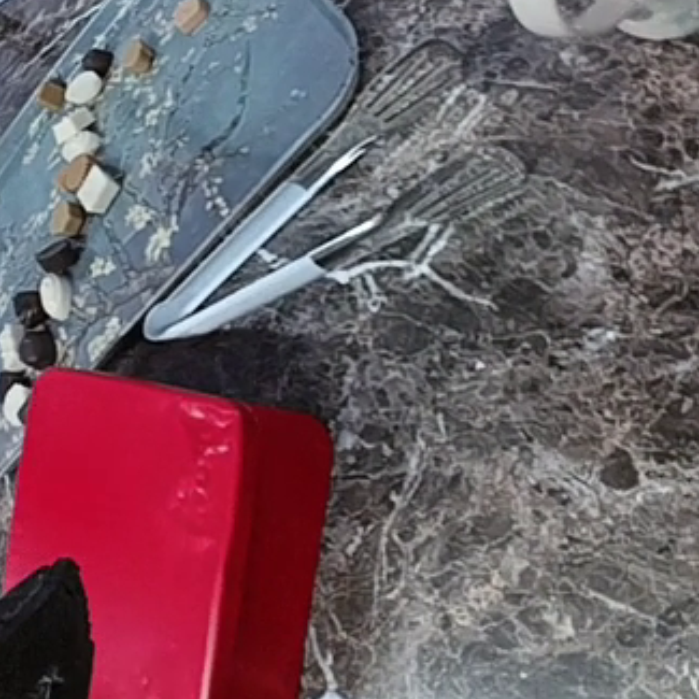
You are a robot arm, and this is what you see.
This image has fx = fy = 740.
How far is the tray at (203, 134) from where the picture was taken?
Close to 467 mm.
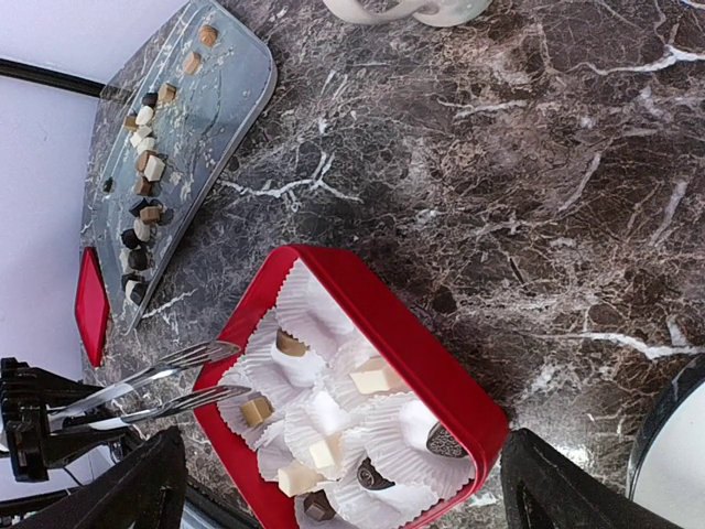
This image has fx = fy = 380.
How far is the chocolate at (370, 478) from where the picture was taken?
Close to 231 mm.
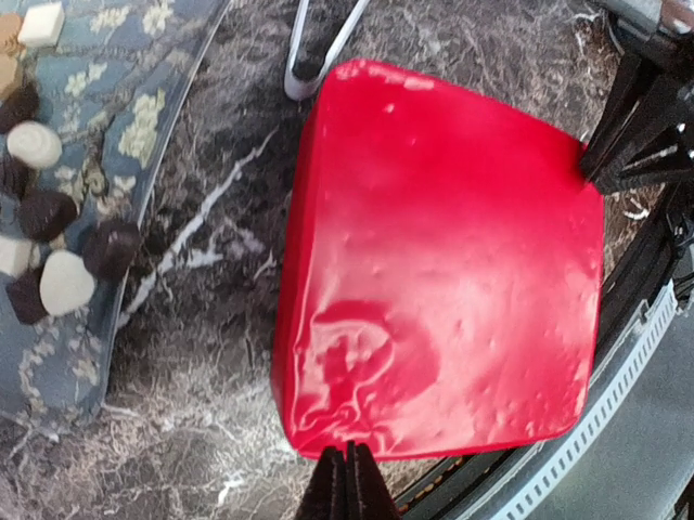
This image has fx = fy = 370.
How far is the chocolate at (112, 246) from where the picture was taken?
Close to 156 mm.
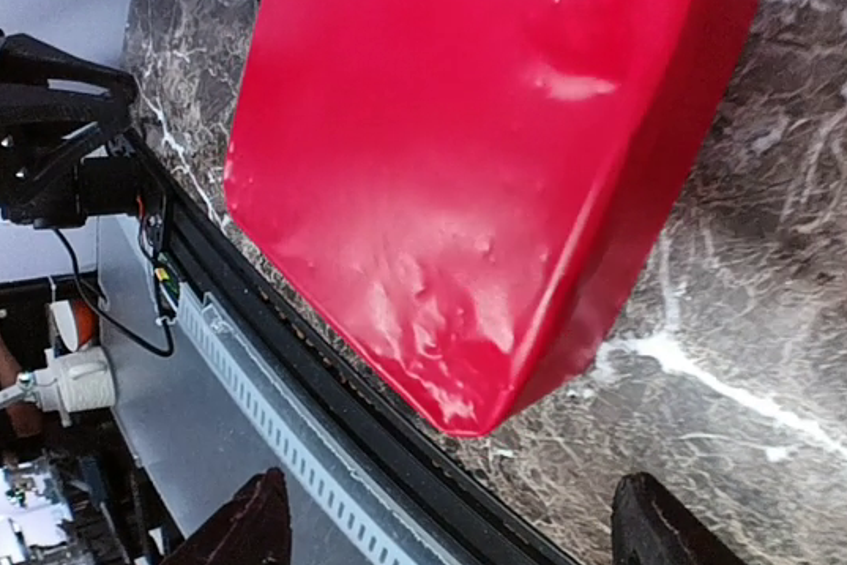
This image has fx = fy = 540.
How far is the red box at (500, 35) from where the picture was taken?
Close to 140 mm.
